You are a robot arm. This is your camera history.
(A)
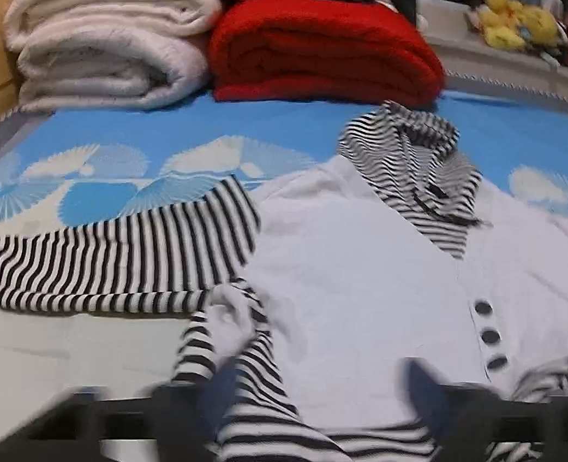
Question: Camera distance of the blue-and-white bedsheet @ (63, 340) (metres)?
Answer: 0.369

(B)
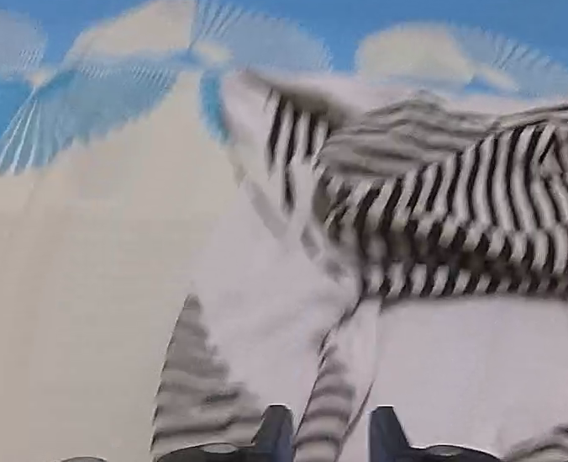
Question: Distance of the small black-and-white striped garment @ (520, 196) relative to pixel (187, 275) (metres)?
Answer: 0.235

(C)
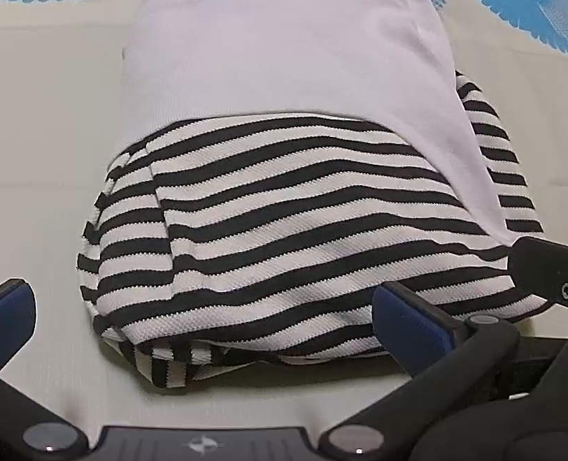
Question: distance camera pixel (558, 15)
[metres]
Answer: 0.540

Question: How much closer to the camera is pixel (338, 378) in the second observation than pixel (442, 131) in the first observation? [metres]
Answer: 0.418

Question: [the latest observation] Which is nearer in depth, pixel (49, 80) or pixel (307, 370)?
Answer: pixel (307, 370)

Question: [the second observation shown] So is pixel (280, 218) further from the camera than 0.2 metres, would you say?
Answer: Yes

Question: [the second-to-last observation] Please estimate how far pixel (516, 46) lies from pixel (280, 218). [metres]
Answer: 0.430

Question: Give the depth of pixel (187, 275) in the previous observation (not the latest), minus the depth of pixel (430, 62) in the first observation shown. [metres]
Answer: -0.511

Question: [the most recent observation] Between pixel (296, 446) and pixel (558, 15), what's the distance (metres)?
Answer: 0.650

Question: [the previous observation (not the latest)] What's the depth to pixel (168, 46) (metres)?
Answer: 0.615

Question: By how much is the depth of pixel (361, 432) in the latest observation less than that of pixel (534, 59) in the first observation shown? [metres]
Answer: 1.226

